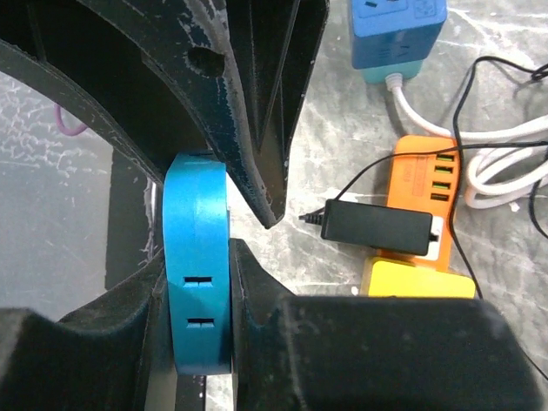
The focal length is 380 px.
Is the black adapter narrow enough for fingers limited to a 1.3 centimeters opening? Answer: No.
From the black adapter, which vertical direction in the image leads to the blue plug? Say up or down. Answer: up
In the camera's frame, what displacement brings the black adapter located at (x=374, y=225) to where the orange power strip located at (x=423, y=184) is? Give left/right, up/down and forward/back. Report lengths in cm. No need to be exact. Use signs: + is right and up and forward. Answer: [5, 3, 3]
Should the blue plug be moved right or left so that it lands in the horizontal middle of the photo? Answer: left
